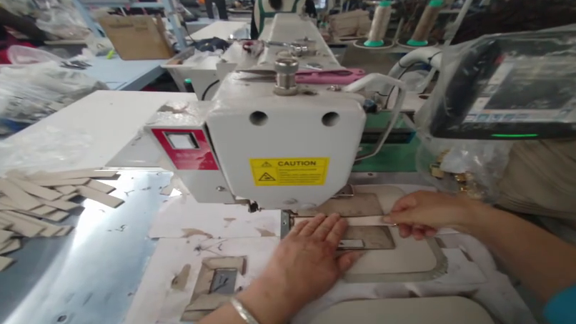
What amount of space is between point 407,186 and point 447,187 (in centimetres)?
7.3

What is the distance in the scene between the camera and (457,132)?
29.6cm

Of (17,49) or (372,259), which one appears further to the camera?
(17,49)

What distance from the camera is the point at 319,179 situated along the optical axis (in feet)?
0.647

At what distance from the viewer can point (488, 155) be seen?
391 millimetres

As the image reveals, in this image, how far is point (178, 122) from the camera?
0.166 metres

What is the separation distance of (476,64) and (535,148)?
28.1 cm

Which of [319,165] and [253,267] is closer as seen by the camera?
[319,165]

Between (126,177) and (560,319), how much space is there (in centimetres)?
63.3

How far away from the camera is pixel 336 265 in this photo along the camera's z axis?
10.08 inches

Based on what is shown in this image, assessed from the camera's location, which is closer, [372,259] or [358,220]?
[372,259]

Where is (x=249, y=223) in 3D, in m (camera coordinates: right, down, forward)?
(-0.060, 0.132, 0.344)

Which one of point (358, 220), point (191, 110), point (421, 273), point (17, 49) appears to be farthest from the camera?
point (17, 49)

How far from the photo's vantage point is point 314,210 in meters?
0.354

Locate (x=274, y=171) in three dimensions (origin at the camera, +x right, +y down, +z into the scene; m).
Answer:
(-0.011, 0.012, 0.191)

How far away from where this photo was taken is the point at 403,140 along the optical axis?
1.719ft

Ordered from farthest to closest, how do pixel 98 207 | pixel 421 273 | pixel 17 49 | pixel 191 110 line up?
pixel 17 49 → pixel 98 207 → pixel 421 273 → pixel 191 110

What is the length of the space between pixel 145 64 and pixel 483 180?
180.2cm

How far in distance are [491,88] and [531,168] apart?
0.801 ft

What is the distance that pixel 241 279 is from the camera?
0.266 m

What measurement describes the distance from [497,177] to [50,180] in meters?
0.814

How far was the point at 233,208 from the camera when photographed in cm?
37.1

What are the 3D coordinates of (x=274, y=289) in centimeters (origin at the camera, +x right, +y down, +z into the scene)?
(-1.3, 17.1, 20.6)
